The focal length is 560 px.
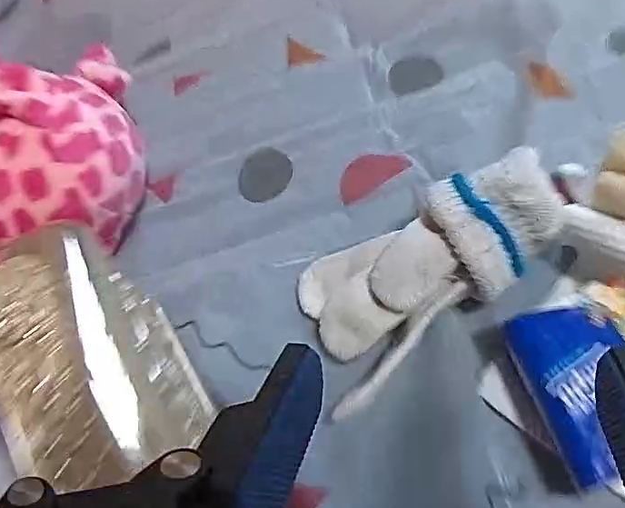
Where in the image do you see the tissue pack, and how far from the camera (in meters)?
(572, 393), 0.178 meters

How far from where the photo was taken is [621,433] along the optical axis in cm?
8.8

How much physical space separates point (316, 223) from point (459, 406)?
0.363ft

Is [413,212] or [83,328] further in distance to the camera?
[413,212]

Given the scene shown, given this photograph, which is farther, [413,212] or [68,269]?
[413,212]

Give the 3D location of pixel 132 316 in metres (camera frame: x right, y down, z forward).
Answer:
(-0.062, 0.021, 0.182)

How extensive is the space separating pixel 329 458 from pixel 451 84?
0.664 ft

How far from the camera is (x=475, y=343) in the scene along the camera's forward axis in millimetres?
223

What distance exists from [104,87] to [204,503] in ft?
0.860

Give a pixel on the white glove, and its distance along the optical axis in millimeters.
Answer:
(426, 273), 208 millimeters

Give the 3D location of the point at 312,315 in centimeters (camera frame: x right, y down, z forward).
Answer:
(-0.1, 2.7, 24.8)

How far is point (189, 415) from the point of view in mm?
174

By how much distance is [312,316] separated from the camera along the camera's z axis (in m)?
0.246

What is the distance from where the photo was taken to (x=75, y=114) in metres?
0.237

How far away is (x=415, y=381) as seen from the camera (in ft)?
0.730

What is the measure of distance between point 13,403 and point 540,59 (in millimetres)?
293

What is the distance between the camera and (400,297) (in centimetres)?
21.2

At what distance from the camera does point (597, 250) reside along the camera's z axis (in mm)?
201
